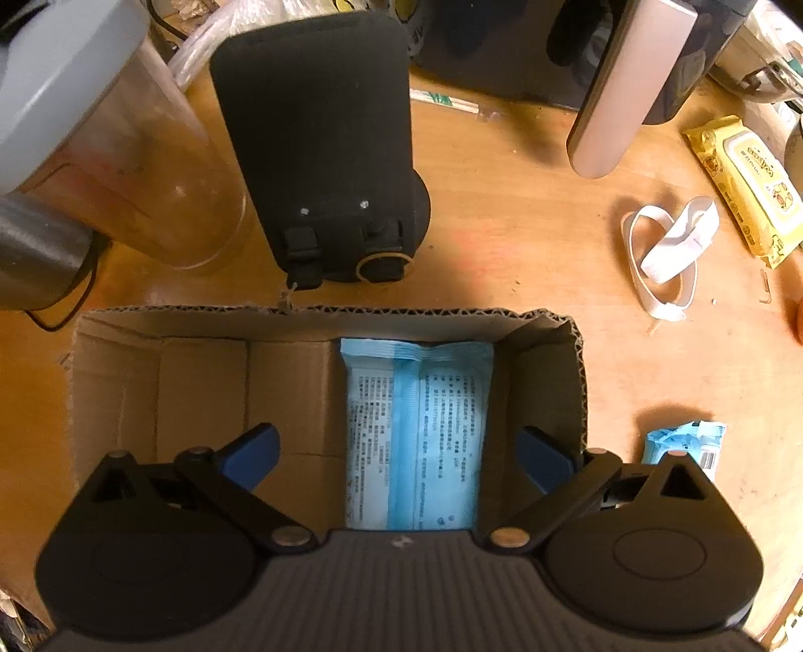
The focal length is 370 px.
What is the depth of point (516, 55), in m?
0.176
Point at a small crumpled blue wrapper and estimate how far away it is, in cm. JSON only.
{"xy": [688, 442], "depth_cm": 18.1}
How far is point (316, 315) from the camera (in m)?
0.143
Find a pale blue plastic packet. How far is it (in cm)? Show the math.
Position in the image: (417, 432)
Edge pixels: (347, 434), (484, 437)
Size in pixels = √((484 − 347)² + (437 − 434)²) = 137 px
Actual size ≈ 6.7 cm
Depth = focal length × actual size ÷ size in pixels = 370 × 6.7 ÷ 137 = 18.1 cm
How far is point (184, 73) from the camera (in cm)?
16.6
